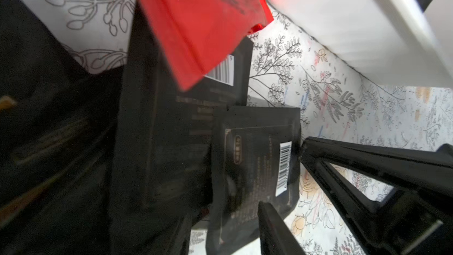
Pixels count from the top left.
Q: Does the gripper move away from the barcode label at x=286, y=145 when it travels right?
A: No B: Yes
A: A
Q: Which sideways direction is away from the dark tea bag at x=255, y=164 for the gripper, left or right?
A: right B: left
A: B
